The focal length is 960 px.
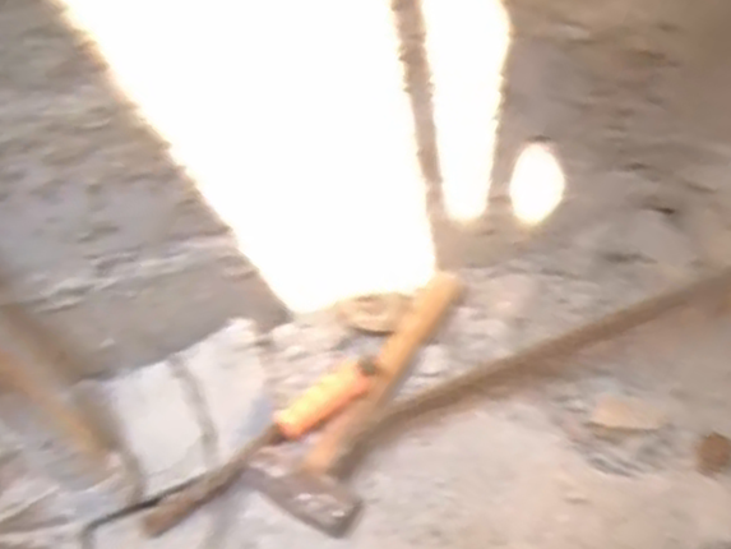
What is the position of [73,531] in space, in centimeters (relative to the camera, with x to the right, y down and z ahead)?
(-27.6, 24.3, 90.0)

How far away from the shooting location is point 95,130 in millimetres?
798

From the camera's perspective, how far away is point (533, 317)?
984mm

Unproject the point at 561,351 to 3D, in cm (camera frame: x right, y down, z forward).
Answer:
(19.1, 7.5, 93.6)

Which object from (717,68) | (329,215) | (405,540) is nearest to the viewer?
(405,540)

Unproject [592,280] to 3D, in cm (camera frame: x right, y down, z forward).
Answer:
(24.7, 0.6, 104.6)

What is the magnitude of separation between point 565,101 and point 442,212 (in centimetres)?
16.7

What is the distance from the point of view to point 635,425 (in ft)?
3.148

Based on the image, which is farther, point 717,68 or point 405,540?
point 717,68

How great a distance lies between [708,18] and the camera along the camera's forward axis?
0.900 meters

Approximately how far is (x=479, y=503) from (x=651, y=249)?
363mm

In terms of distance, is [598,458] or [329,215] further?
[329,215]

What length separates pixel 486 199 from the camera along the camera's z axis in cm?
99.1

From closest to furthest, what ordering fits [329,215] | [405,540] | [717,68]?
[405,540], [717,68], [329,215]

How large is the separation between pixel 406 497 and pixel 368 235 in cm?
62.4

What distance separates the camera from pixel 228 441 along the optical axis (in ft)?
3.072

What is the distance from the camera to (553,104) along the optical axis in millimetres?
931

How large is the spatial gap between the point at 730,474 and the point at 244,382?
0.476 meters

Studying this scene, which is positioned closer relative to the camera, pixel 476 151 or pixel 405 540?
pixel 405 540

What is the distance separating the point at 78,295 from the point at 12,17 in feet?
1.023

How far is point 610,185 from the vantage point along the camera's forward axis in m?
1.054

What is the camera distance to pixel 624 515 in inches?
33.52

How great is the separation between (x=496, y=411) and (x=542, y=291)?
0.152 m
